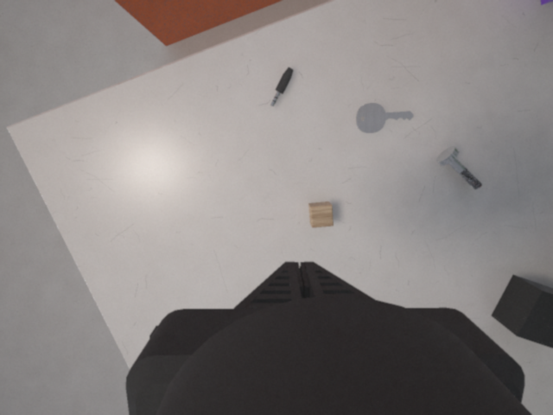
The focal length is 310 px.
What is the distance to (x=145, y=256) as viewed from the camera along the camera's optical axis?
31.3cm

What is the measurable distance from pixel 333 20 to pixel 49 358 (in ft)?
5.284

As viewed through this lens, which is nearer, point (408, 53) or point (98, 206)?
point (408, 53)

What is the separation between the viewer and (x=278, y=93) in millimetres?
276

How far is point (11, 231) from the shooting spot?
1.164m

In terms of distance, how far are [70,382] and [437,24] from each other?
5.552 ft

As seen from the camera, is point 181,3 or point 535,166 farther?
point 181,3

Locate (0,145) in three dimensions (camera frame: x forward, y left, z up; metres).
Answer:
(1.101, 0.987, 0.221)

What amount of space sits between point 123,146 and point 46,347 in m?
1.404

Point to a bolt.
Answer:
(458, 166)

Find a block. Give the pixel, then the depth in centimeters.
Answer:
(320,214), 28.3 centimeters

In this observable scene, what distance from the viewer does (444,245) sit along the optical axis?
30.9cm

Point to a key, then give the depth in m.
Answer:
(377, 117), 0.282 m

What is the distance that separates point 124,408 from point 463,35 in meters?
1.668

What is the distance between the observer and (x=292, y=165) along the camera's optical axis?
11.58 inches

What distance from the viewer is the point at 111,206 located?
0.303m

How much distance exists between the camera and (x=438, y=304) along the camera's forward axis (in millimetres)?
322

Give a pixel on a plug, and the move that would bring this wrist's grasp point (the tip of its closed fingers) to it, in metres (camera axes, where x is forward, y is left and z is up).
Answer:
(282, 84), offset (0.134, 0.004, 0.141)

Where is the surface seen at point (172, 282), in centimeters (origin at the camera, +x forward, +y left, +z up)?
(31.8, 10.8, -7.7)

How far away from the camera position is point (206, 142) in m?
0.290
